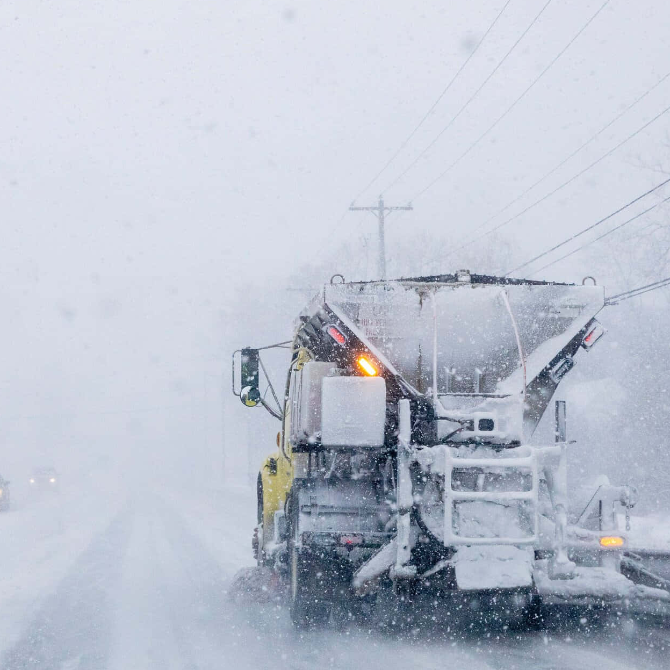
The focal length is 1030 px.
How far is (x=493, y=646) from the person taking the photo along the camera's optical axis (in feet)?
27.4

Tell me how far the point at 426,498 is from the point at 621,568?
1.80 metres

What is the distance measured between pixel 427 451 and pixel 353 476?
35.4 inches

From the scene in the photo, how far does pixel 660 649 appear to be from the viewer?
26.1 ft

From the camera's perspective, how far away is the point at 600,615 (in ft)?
30.4

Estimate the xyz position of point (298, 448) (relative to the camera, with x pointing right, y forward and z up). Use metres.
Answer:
(-0.34, 9.64, -1.06)

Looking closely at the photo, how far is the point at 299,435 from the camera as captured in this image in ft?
32.1

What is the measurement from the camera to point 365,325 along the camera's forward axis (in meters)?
9.22

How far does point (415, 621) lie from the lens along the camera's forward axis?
950 cm

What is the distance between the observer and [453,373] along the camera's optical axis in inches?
361

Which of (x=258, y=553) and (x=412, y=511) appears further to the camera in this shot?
(x=258, y=553)

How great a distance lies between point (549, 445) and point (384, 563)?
1.74 m

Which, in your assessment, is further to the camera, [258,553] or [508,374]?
[258,553]

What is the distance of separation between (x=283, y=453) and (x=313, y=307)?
204 centimetres

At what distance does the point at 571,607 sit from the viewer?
852cm

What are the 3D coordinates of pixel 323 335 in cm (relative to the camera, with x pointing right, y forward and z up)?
(-10, 961, 0)

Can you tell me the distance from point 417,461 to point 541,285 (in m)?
2.13

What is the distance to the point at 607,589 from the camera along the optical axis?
325 inches

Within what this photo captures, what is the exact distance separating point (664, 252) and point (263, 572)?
1500cm

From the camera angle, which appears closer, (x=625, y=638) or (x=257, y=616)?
(x=625, y=638)

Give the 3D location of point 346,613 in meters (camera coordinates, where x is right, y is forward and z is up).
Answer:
(0.11, 9.75, -2.66)
